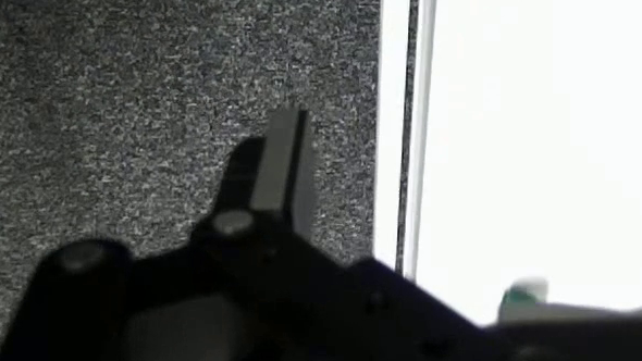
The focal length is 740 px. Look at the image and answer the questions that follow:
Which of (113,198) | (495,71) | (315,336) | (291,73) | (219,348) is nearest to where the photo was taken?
(315,336)

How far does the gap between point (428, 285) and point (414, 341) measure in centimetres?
19.9

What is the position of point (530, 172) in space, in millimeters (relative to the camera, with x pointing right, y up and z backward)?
(76, 3, -262)

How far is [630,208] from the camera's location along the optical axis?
26.3 cm

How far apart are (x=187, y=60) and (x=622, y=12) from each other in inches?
29.71

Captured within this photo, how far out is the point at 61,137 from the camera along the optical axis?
3.209 ft

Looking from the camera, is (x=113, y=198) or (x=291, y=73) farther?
(x=113, y=198)

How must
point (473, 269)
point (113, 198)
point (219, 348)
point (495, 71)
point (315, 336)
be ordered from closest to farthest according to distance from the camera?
point (315, 336)
point (219, 348)
point (495, 71)
point (473, 269)
point (113, 198)

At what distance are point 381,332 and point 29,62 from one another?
35.80 inches

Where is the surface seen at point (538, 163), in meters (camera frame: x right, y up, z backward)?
(0.078, 0.006, -0.260)

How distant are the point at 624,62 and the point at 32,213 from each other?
3.060ft

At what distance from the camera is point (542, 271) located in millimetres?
285

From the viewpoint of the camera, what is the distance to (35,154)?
38.93 inches

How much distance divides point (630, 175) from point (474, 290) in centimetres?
7.5

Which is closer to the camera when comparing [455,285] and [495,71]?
[495,71]

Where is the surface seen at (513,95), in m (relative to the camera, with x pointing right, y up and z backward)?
(0.065, 0.029, -0.245)

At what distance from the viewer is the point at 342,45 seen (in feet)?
3.07

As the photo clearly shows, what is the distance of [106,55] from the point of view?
0.92m

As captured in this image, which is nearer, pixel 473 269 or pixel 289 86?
pixel 473 269

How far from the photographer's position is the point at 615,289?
0.28m

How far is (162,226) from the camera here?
1070mm

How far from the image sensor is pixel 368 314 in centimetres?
9.4

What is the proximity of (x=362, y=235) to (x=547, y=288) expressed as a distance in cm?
82.5
